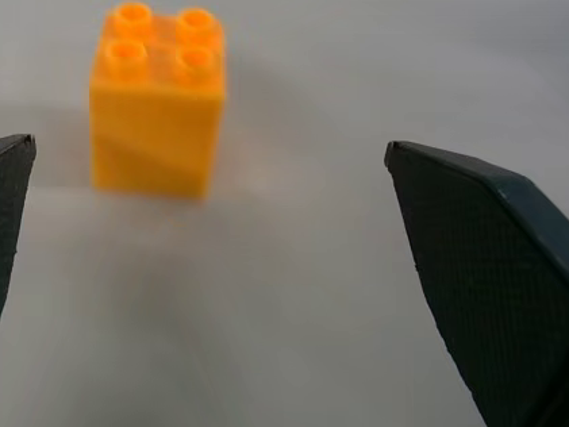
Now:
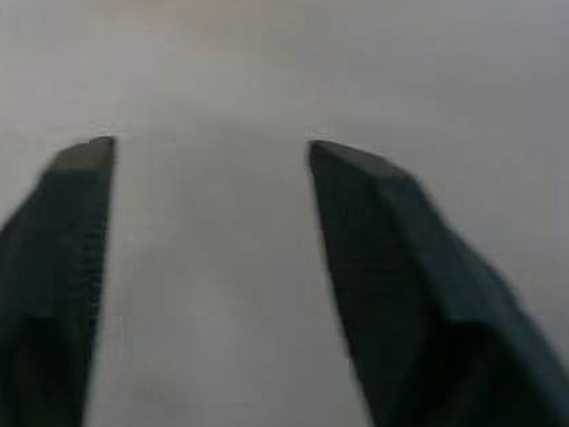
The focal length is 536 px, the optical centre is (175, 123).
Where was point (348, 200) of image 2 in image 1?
on the gripper
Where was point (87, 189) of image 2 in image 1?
on the gripper
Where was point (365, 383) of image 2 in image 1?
on the gripper
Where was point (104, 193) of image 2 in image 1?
on the gripper
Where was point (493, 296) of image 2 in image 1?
on the gripper
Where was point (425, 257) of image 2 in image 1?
on the gripper
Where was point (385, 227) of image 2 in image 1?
on the gripper
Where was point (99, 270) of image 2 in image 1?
on the gripper
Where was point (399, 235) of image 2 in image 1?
on the gripper
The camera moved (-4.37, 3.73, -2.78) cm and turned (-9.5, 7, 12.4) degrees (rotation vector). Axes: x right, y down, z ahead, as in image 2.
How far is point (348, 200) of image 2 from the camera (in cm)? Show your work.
Match in image 1: it moves with the camera, so can't triangulate
Depth ≈ 8.2 cm
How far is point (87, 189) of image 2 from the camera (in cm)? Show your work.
Match in image 1: it moves with the camera, so can't triangulate
Depth ≈ 7.4 cm
